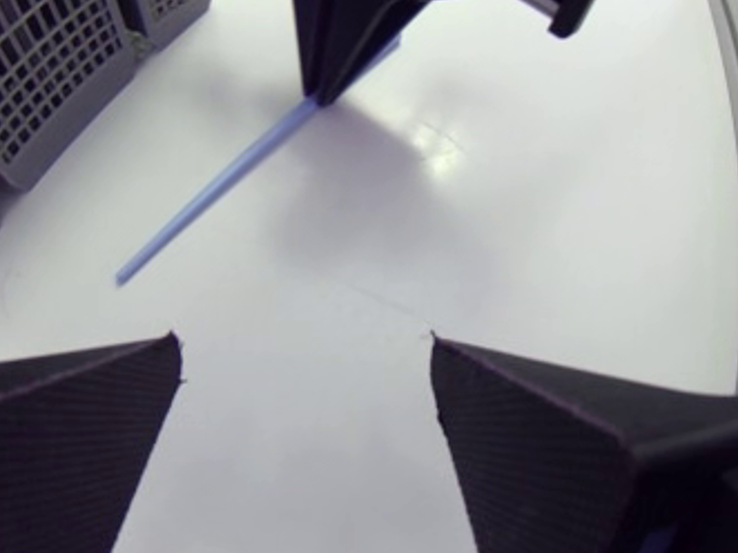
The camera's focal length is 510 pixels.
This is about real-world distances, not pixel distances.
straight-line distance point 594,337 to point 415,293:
0.077 metres
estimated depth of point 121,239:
0.186 metres
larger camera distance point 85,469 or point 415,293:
point 415,293
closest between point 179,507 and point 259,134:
point 179,507
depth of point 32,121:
0.173 metres
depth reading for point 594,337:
0.192 metres
